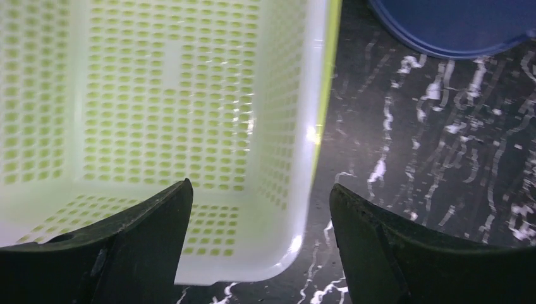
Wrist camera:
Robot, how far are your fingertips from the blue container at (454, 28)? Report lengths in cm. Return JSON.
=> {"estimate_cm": 26.6}
